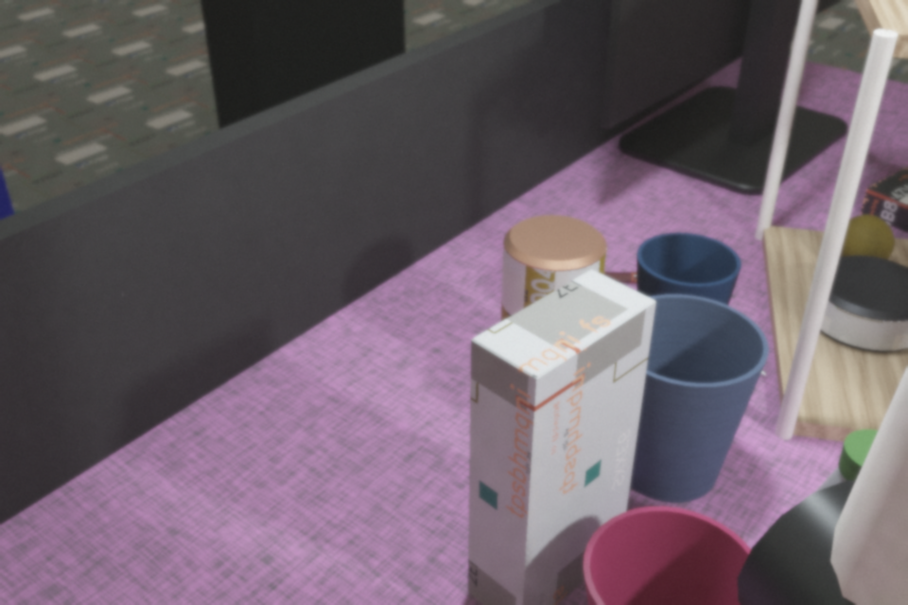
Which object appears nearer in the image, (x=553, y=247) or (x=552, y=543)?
(x=552, y=543)

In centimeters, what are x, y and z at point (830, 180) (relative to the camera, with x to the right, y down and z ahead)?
(36.9, -12.0, 94.8)

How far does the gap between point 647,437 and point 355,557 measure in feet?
0.599

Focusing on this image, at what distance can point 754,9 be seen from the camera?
92.1cm

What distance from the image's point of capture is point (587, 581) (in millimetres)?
446

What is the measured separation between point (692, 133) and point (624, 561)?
0.629m

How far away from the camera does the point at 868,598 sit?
11.81 inches

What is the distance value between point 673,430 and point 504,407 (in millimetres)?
151

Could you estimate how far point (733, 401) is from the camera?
0.537m

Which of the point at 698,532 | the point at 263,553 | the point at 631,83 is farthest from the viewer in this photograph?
the point at 631,83

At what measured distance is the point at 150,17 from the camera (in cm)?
416.2

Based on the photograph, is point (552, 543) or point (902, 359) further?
point (902, 359)

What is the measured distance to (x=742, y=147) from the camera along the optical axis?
0.986 metres

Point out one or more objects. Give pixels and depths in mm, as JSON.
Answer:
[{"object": "can", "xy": [868, 304], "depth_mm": 686}, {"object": "ball", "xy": [867, 237], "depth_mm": 761}]

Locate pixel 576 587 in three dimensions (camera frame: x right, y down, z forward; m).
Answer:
(0.068, 0.159, 0.539)

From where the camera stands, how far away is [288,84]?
2.406m

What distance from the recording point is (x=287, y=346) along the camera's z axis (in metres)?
0.723

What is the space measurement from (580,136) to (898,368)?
403mm
